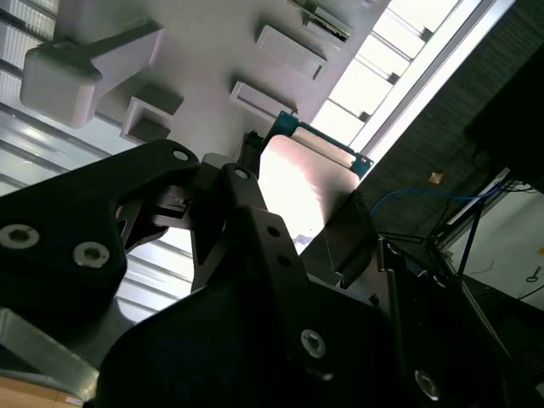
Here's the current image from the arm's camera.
> What's the depth of pixel <171, 319> in this frame?
It's about 6.4 cm away.
> Between pixel <382, 24> and pixel <160, 212>, what's closest to the camera?
Pixel <160, 212>, I think.
> In this image, which is closer: pixel <279, 206> or pixel <189, 253>?
Should be pixel <279, 206>.
> Tell me how far it is between pixel <422, 99> and pixel <204, 149>.
Around 20.1 cm, point to point.
> Give me the range from the camera to pixel <204, 149>.
Approximately 31.5 cm.
> What's the camera's distance to pixel <422, 99>?
Roughly 29.3 cm from the viewpoint.
> Checking: how far is pixel <171, 319> from pixel <189, 253>?
It comes to 34.9 cm.
